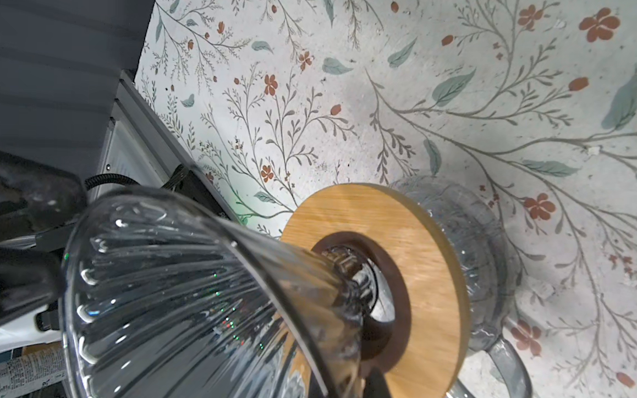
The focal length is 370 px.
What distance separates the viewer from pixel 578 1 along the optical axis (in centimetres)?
18.4

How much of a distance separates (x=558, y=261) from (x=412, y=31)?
167 millimetres

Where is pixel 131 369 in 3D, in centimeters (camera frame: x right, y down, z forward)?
(-6.1, 5.2, 13.2)

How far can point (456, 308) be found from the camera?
0.134 meters

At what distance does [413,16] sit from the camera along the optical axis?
0.248 metres

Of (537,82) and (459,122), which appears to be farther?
(459,122)

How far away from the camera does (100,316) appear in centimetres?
12.5

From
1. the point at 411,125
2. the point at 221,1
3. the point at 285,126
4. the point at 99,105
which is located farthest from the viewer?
the point at 99,105

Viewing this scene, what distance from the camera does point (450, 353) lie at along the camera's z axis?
0.449 ft

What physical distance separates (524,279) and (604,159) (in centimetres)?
7.8

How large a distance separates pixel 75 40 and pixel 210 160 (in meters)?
0.251

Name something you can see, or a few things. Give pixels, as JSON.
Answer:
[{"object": "handle", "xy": [520, 382]}]

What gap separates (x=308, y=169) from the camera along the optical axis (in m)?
0.323

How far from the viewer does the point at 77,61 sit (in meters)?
0.505

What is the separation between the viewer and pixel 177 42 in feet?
1.461

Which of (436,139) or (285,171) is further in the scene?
(285,171)

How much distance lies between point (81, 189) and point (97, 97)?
496 millimetres

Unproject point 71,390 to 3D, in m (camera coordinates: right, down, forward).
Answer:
(-0.078, 0.057, 0.130)
